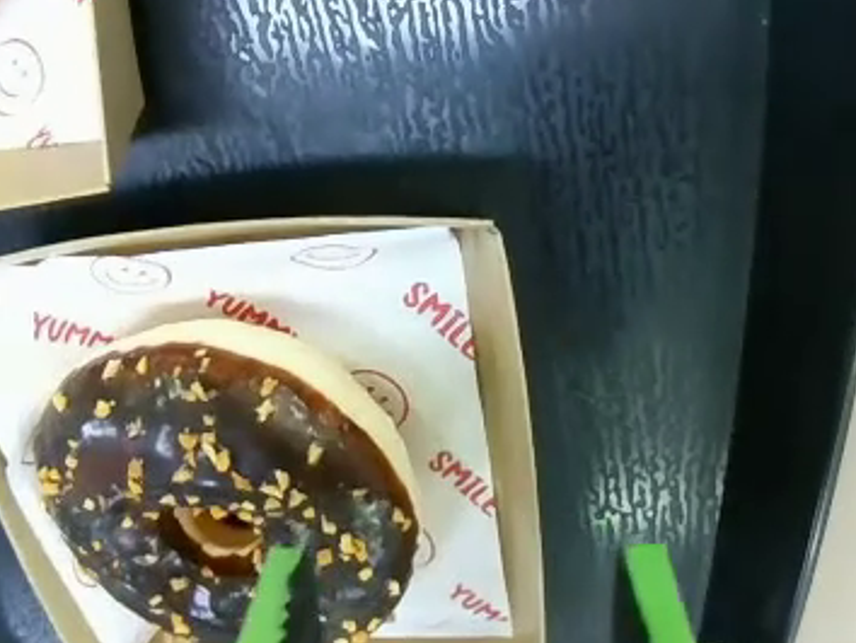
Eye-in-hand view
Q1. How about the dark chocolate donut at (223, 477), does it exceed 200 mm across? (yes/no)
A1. no

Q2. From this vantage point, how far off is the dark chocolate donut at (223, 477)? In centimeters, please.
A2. 16.1 cm.

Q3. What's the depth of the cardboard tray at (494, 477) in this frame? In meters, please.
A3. 0.188 m.

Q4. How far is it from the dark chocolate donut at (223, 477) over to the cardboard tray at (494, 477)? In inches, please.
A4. ~2.3 in

